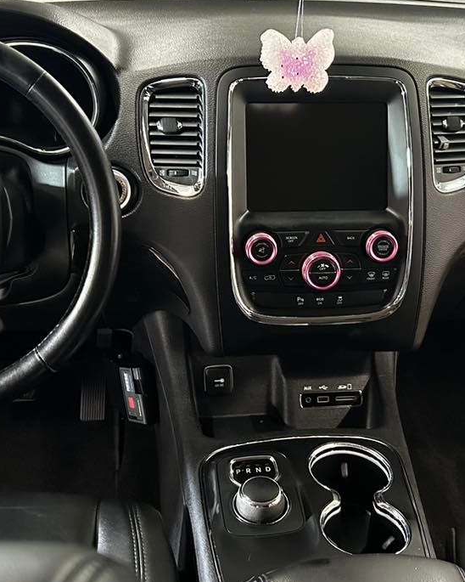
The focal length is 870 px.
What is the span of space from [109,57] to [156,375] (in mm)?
638

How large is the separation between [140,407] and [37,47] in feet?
2.39

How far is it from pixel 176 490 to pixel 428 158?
2.43ft

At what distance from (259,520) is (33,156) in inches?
26.5

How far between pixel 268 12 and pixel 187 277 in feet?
1.62

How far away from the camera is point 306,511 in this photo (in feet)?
4.59

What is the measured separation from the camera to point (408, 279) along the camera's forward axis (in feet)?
4.84

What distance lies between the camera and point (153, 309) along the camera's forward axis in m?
1.65

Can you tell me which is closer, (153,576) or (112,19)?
(153,576)

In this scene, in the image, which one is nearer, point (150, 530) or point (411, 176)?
point (150, 530)

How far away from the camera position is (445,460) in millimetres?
2149

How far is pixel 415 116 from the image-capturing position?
4.65 ft

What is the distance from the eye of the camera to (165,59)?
1.41 m

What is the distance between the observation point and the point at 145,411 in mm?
1748

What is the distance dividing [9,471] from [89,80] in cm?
106

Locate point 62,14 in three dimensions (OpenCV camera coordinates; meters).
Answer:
(-0.27, -0.45, 1.40)

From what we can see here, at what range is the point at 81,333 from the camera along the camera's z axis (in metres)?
1.12

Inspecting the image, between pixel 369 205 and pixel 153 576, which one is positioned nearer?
pixel 153 576

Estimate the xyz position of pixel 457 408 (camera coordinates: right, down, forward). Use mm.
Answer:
(607, 316, 2316)

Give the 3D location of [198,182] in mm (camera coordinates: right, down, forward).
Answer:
(-55, -178, 1419)

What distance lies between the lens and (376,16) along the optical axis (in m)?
1.57
